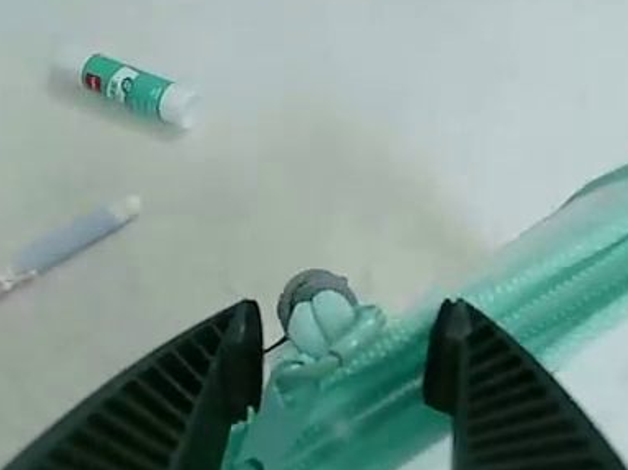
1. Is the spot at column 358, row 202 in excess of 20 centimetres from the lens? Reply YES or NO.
YES
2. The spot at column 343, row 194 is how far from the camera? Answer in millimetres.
approx. 348 millimetres
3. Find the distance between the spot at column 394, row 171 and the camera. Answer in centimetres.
approx. 34.6 centimetres
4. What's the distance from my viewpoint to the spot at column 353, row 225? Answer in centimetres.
approx. 34.5 centimetres
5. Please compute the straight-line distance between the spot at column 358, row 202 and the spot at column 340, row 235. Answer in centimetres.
approx. 1.7 centimetres
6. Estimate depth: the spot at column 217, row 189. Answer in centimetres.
approx. 35.8 centimetres
